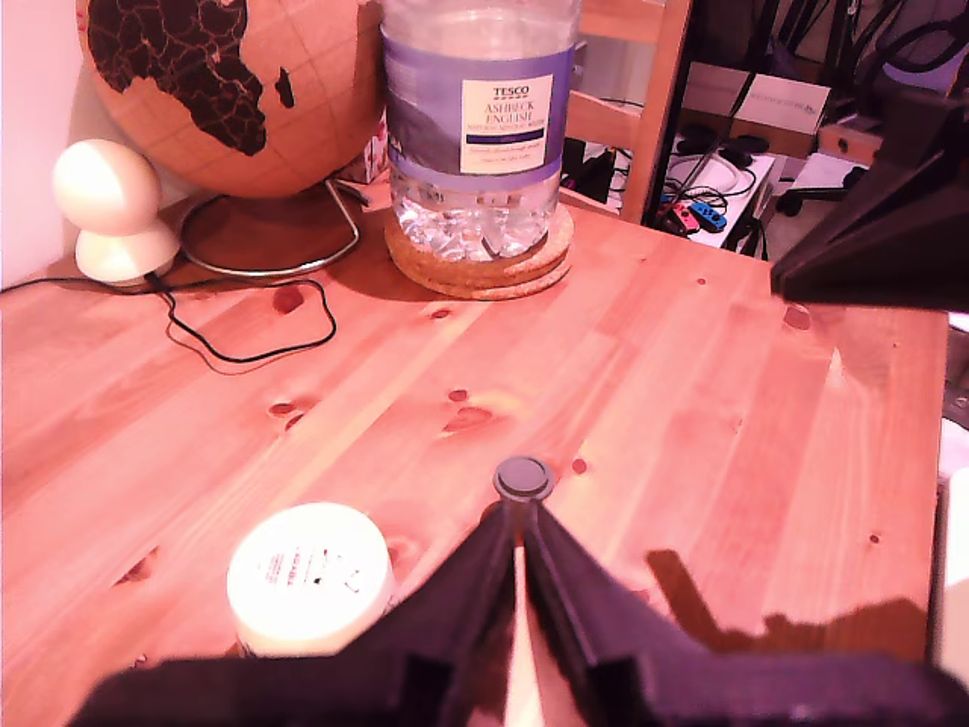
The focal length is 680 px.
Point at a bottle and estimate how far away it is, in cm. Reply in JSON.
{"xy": [479, 68], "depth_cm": 50.1}
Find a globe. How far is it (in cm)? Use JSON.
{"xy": [250, 97], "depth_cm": 51.4}
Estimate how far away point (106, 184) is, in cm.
56.1
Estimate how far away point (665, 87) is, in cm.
91.5
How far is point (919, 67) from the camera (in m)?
1.871
